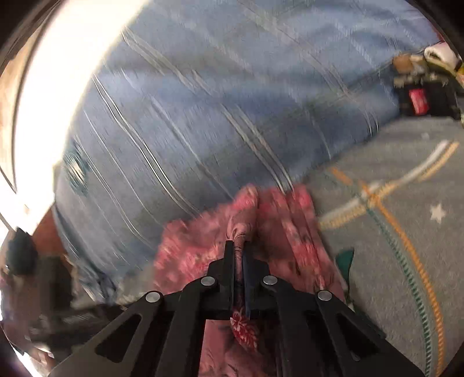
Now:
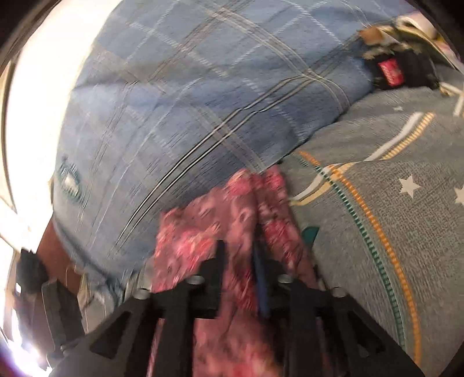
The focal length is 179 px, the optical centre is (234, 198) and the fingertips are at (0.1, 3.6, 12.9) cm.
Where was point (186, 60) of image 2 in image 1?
[223, 60]
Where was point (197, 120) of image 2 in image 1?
[228, 121]
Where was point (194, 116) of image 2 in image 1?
[224, 117]
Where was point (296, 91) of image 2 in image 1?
[331, 107]
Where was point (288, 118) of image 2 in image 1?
[320, 134]
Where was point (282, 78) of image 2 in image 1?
[319, 92]
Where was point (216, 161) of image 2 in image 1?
[243, 168]
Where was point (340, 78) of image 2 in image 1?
[371, 100]
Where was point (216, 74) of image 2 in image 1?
[254, 78]
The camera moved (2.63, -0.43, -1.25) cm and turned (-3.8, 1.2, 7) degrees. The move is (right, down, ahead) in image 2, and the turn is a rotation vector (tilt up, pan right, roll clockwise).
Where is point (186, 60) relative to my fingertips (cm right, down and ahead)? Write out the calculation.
In image 1: (223, 60)
Lens distortion: too large to triangulate
Depth ≈ 19.4 cm
Right of the camera ≈ -7.1 cm
Down from the camera ≈ -20.0 cm
From the fingertips = (right, down, depth) - fingertips = (-7.1, -20.0, 19.4) - (0.1, 3.6, 12.9) = (-7.2, -23.6, 6.5) cm
Between the fingers? no
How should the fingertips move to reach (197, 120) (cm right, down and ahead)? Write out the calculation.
In image 1: (228, 121)
Lens distortion: too large to triangulate
Depth ≈ 23.8 cm
Right of the camera ≈ -5.4 cm
Down from the camera ≈ -11.4 cm
From the fingertips = (right, down, depth) - fingertips = (-5.4, -11.4, 23.8) - (0.1, 3.6, 12.9) = (-5.5, -15.0, 10.9) cm
Between the fingers? no
